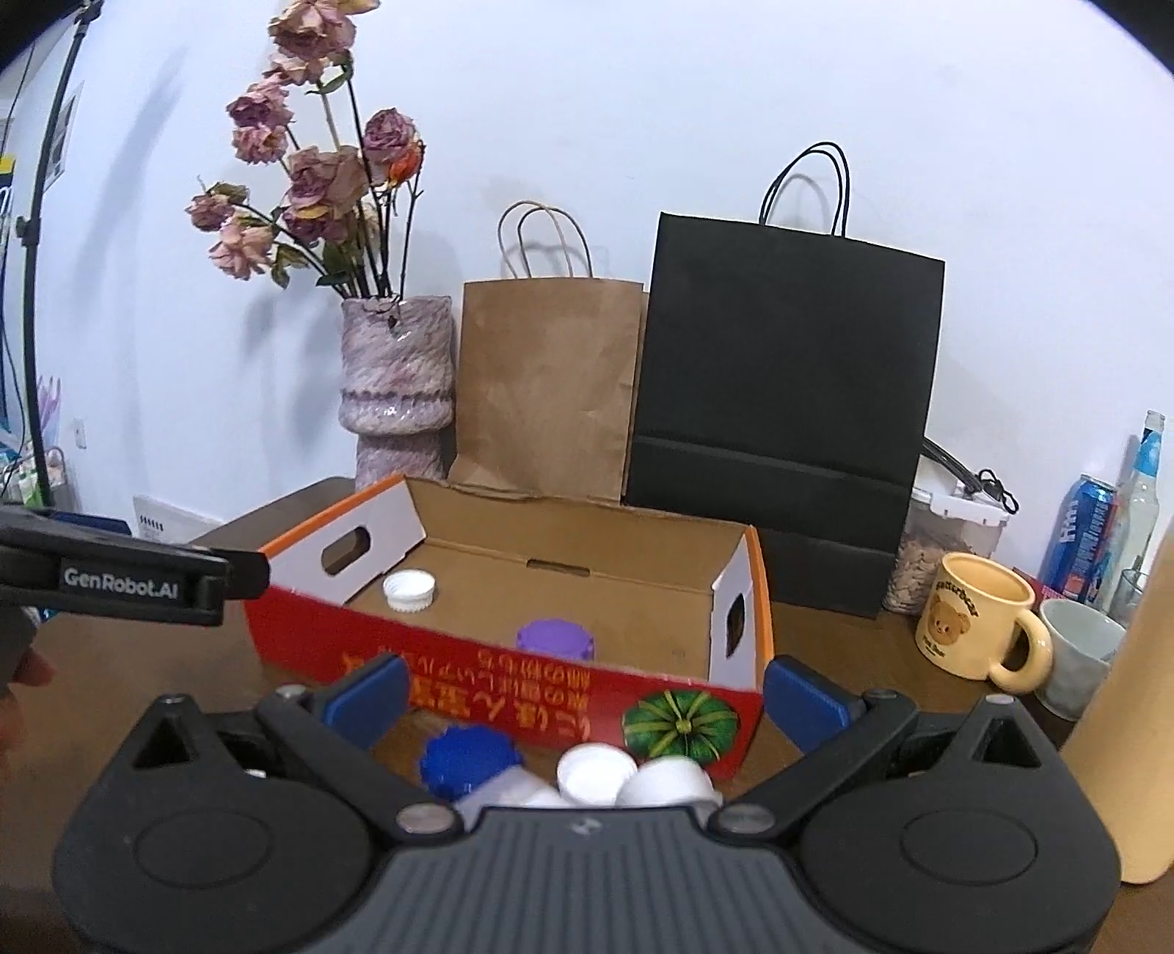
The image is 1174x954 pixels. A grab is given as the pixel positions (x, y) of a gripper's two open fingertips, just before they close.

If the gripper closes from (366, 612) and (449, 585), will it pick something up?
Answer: Yes

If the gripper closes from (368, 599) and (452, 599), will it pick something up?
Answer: Yes

